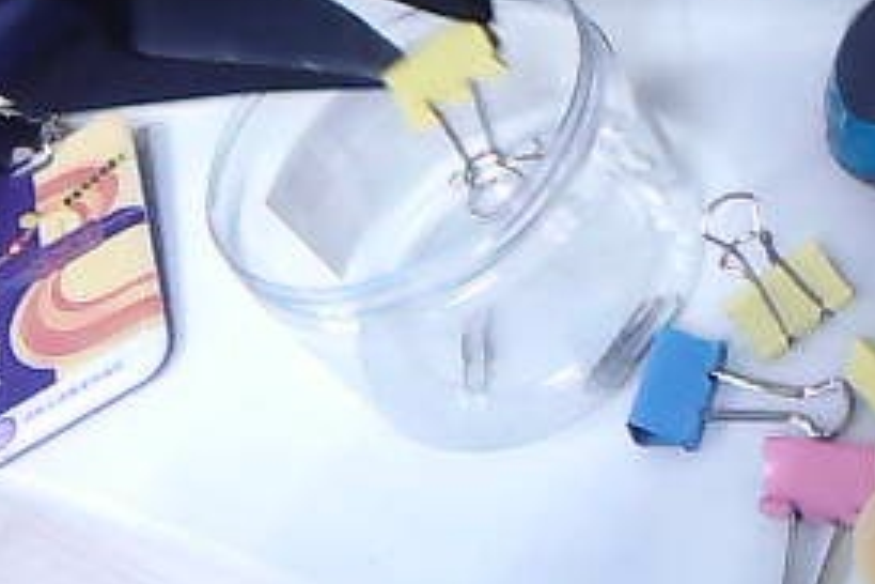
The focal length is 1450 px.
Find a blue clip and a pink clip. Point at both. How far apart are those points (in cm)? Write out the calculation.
Blue clip: pixel (674, 412), depth ≈ 32.3 cm
Pink clip: pixel (815, 479), depth ≈ 29.7 cm
Offset in the image plane ≈ 2.9 cm
Depth offset = 32.3 - 29.7 = 2.6 cm
Total distance = √(offset in the image plane² + depth offset²) = √(2.9² + 2.6²) = 3.9 cm
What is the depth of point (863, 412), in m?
0.309
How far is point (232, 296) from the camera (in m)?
0.415
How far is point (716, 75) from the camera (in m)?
0.389
